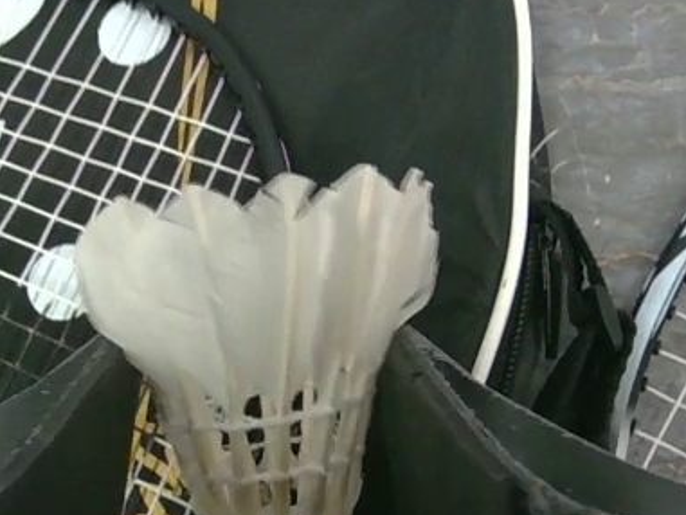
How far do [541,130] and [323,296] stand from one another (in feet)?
0.29

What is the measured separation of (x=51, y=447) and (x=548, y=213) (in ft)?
0.38

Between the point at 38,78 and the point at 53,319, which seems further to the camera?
the point at 38,78

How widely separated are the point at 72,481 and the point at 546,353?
0.334 ft

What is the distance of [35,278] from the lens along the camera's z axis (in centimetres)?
18.0

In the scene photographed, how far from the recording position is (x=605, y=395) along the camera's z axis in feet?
0.53

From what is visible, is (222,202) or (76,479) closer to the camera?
(76,479)

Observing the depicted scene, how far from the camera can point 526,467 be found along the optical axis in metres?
0.08

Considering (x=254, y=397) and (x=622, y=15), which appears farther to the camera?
(x=622, y=15)

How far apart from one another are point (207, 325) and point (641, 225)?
4.52 inches

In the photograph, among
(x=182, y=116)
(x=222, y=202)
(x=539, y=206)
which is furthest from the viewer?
(x=182, y=116)

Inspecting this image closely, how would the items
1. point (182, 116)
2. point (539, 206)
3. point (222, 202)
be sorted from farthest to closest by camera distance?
point (182, 116) > point (539, 206) > point (222, 202)

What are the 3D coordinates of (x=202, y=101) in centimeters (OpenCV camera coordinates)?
(-3.5, -3.9, 19.2)

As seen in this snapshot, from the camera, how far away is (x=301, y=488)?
0.414 feet

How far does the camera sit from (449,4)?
18.7 cm

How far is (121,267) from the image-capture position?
12.0 centimetres

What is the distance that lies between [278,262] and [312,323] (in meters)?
0.01

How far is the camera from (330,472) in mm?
127

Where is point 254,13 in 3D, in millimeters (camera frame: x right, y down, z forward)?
(-23, -62, 197)

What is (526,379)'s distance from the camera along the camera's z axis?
15.9 cm

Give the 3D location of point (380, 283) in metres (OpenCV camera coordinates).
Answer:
(0.005, 0.004, 0.122)

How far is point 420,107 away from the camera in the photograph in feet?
0.59

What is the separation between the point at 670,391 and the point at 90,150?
0.14 meters
